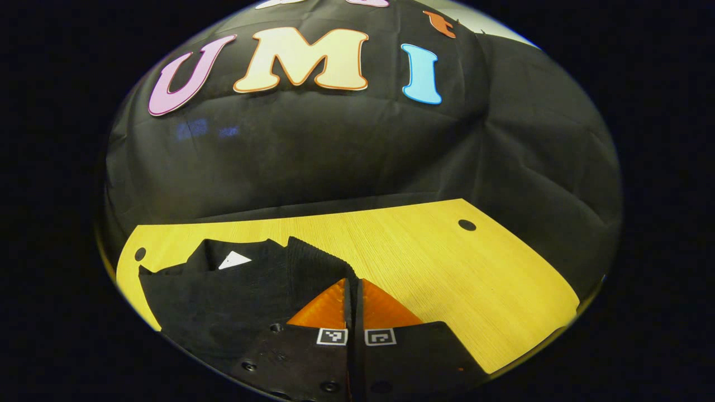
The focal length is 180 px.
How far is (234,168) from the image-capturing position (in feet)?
1.16

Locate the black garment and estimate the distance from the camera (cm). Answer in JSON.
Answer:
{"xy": [234, 291], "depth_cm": 17.8}

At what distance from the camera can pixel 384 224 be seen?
1.238ft

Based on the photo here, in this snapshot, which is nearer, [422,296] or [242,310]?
[242,310]

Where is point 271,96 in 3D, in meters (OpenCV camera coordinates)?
(-0.194, -0.274, 0.298)

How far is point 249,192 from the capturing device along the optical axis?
39.8 cm

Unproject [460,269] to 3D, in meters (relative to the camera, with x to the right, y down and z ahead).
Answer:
(0.181, 0.132, 0.251)

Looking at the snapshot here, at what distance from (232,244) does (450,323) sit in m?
0.39

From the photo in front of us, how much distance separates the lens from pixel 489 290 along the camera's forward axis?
19.9 centimetres

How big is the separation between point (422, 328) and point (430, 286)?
7.89 inches

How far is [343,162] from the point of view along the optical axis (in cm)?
43.6

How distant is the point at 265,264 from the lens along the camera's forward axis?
23.8 cm

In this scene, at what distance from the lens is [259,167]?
1.237ft

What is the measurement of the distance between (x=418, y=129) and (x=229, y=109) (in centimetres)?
50.2

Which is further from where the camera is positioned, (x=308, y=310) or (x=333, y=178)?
(x=333, y=178)

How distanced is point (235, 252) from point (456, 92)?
2.529ft

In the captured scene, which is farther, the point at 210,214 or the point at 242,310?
the point at 210,214

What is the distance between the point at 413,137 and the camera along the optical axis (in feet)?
1.48
